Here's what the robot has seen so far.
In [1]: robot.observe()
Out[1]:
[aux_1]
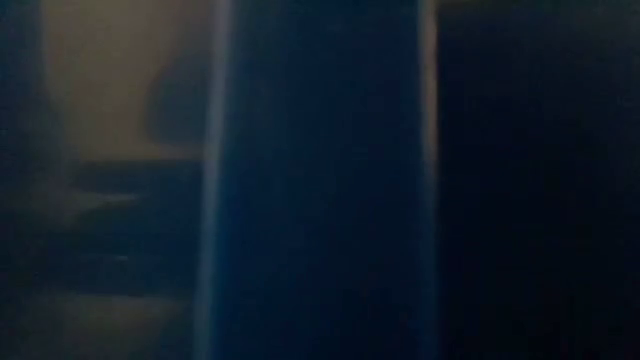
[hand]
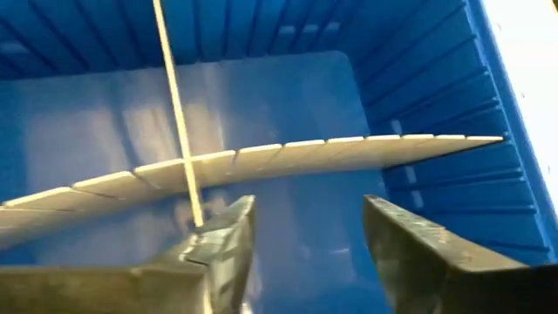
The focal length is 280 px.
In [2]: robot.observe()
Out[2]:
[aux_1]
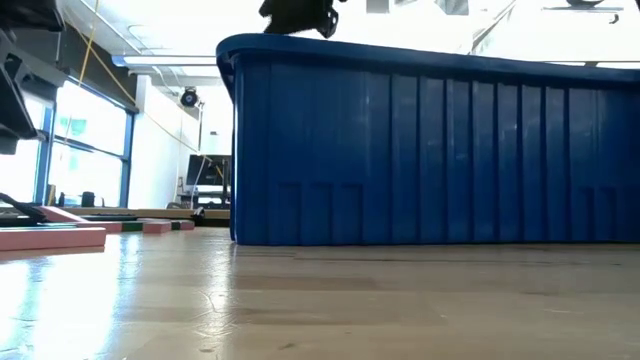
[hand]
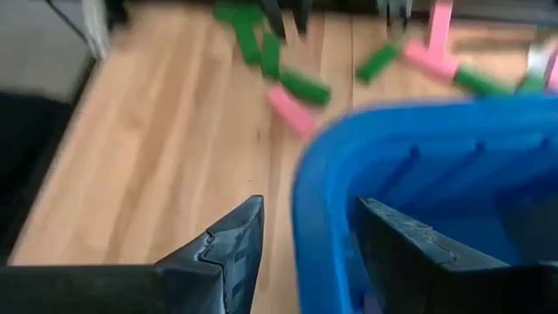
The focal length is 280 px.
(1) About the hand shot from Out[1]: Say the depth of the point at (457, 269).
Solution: The depth is 5.6 cm.
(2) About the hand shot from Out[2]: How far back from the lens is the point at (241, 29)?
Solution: Looks like 41.2 cm.
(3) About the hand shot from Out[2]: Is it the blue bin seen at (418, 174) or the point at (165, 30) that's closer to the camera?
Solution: It looks like the blue bin seen at (418, 174) is nearer.
